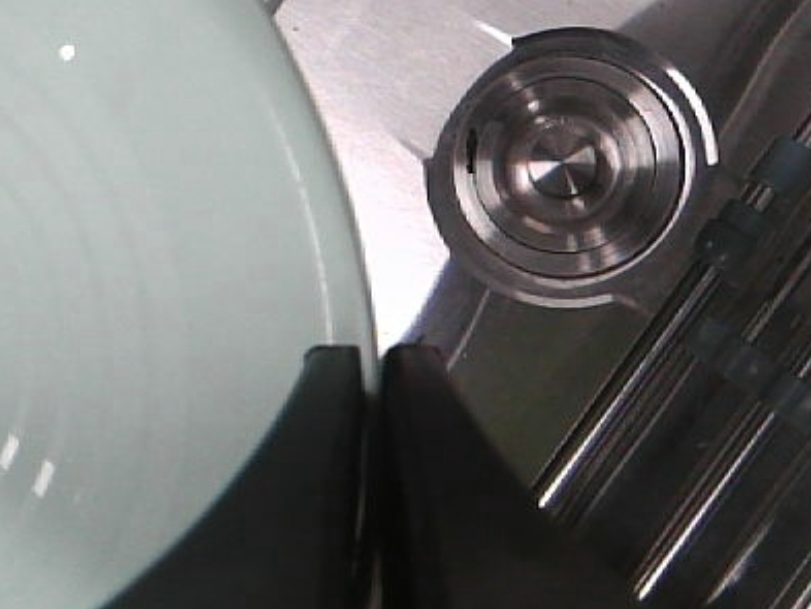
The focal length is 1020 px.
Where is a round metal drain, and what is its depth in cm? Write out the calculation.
Pixel: (572, 151)
Edges: (481, 278), (650, 51)
Size in pixels = √((650 − 481)² + (278 − 51)²) = 283 px
Actual size ≈ 13.7 cm
Distance from the camera = focal length × actual size ÷ size in pixels = 1020 × 13.7 ÷ 283 = 49.4 cm
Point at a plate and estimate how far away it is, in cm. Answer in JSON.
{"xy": [40, 250], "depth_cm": 13.6}
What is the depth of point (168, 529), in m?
0.128
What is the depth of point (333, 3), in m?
0.553
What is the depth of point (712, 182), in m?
0.479
